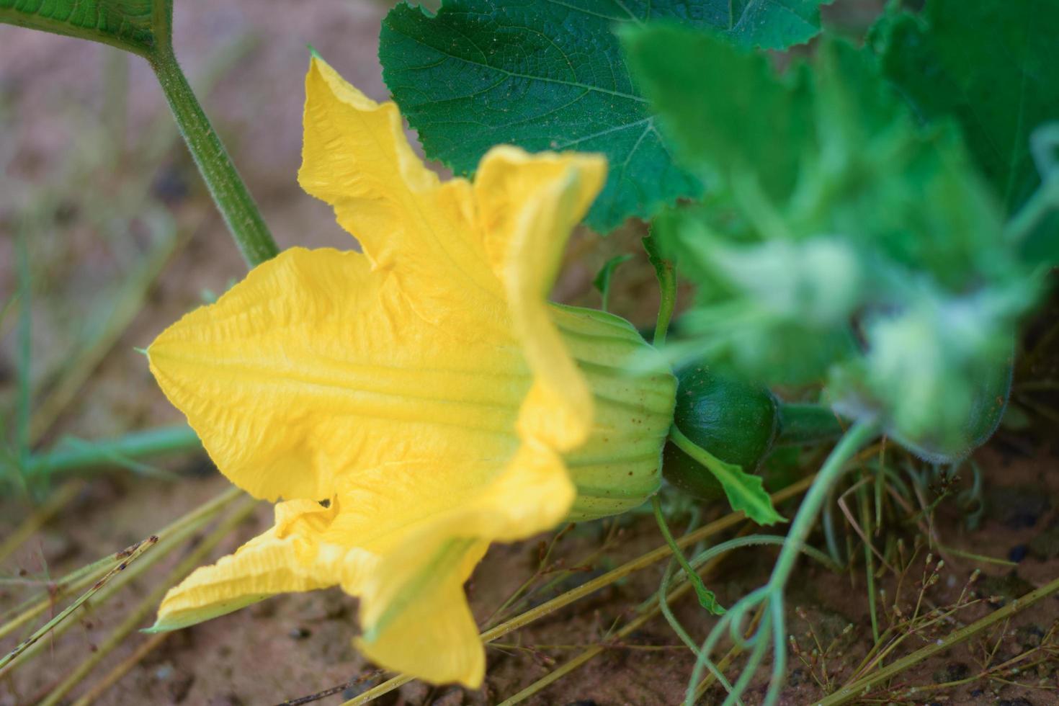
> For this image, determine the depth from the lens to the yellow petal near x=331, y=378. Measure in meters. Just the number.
0.361
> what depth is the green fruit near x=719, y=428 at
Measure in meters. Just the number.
0.365
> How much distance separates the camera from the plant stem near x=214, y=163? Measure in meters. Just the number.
0.403
